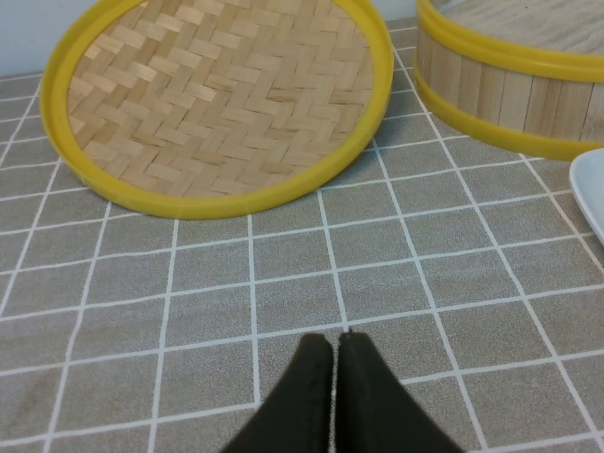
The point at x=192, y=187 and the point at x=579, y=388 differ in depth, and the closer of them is the point at x=579, y=388.
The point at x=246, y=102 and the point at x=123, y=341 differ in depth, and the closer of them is the point at x=123, y=341.
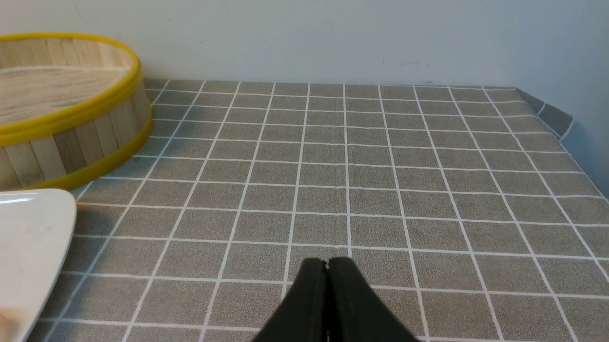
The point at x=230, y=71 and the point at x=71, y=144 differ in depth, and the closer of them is the point at x=71, y=144.
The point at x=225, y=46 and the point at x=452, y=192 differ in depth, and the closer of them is the point at x=452, y=192.
